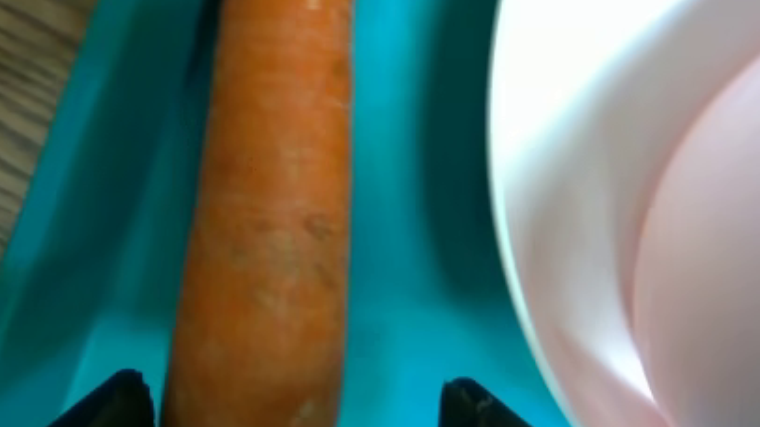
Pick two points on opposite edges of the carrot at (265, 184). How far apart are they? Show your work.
Real span ~ 2.2 cm
Edge pixels: (201, 175), (350, 196)
Span in the image = sqrt((350 - 201)**2 + (196 - 175)**2) = 150 px
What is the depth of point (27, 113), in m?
0.11
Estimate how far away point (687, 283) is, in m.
0.09
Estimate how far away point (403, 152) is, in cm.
11.1
